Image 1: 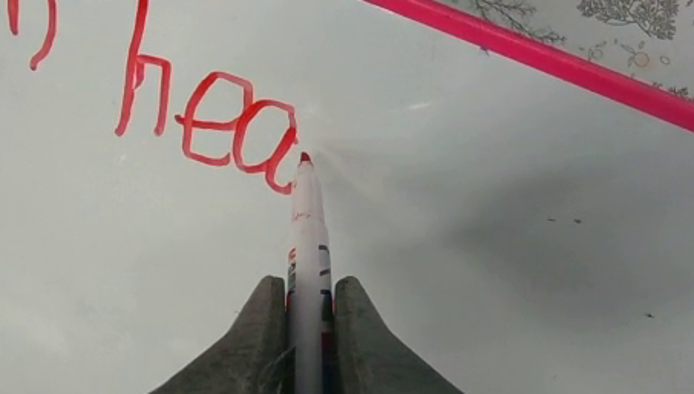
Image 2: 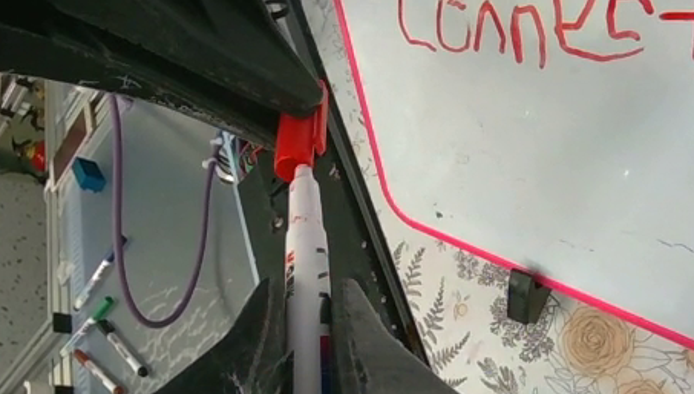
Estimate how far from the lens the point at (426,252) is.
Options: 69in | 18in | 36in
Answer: 18in
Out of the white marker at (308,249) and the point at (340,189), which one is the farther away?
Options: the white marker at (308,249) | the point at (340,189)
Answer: the point at (340,189)
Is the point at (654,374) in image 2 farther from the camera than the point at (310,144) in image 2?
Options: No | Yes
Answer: Yes
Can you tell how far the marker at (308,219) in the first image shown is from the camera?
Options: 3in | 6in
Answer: 6in
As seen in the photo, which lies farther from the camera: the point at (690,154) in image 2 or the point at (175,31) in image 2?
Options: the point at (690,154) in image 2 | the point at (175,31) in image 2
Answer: the point at (690,154) in image 2
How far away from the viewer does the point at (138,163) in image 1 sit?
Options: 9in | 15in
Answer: 9in
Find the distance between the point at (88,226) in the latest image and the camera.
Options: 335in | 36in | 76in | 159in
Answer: 36in
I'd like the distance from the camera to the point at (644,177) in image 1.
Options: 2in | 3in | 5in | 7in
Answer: 7in
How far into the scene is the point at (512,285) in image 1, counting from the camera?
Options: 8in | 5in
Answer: 8in
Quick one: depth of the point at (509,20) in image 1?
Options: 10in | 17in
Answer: 17in
